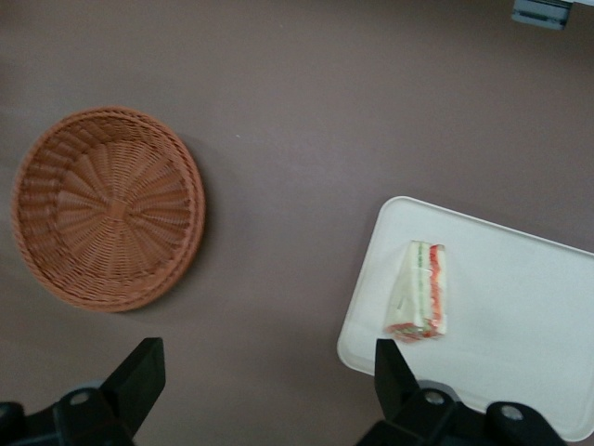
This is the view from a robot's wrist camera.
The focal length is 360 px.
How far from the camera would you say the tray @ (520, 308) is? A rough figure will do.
Roughly 51 cm.
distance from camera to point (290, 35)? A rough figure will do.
Roughly 54 cm.
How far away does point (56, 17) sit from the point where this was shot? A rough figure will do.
Roughly 58 cm.
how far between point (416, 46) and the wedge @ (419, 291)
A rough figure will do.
Roughly 36 cm.
